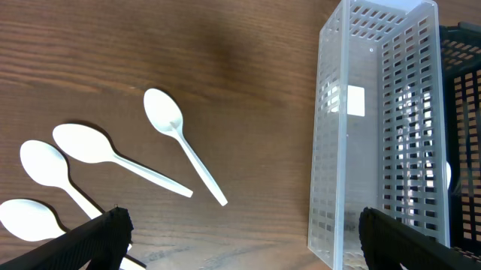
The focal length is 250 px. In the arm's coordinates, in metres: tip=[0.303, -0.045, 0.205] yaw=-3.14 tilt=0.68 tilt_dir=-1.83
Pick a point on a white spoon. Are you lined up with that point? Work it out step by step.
White spoon: at (162, 111)
Spot straight below the gripper: (205, 195)
Gap right in the picture ≈ -0.057 m
Gap up in the picture ≈ 0.102 m
Picture right, in the arm's axes = (cos(yaw), sin(yaw)) = (cos(-3.14), sin(-3.14)) = (-1.000, -0.002)
Picture up, in the arm's axes = (-sin(yaw), cos(yaw)) = (0.002, -1.000)
Move = gap right × picture right + gap up × picture up = -0.057 × (-1.000, -0.002) + 0.102 × (0.002, -1.000) = (0.057, -0.102) m
Target = tip + move = (0.303, -0.045) + (0.057, -0.102) = (0.360, -0.147) m
Length of the move = √(0.057² + (-0.102)²) = 0.117 m
Lined up (within 0.02 m)? 0.117 ≥ 0.02, so no
